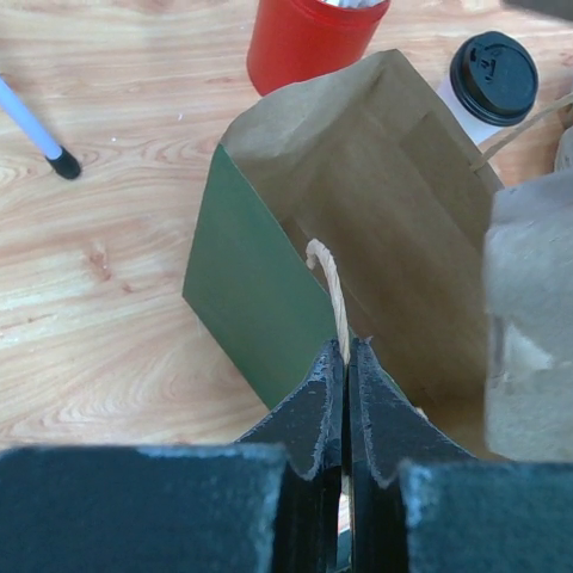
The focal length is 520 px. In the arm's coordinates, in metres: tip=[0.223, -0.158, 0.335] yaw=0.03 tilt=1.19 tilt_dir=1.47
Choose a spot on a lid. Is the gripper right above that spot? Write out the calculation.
Lid: pixel (496, 78)
Spot straight below the gripper: (233, 410)
Error right in the picture ≈ 0.202 m
Error up in the picture ≈ 0.295 m
Picture right, in the arm's axes = (cos(yaw), sin(yaw)) = (cos(0.03), sin(0.03)) = (1.000, 0.030)
Picture up, in the arm's axes = (-sin(yaw), cos(yaw)) = (-0.030, 1.000)
Move = error right · picture right + error up · picture up = 0.202 · (1.000, 0.030) + 0.295 · (-0.030, 1.000) = (0.193, 0.301) m
Target = tip + move = (0.223, -0.158) + (0.193, 0.301) = (0.416, 0.143) m
Distance to move = √(0.193² + 0.301²) = 0.358 m
Lined up (within 0.02 m)? 0.358 ≥ 0.02, so no
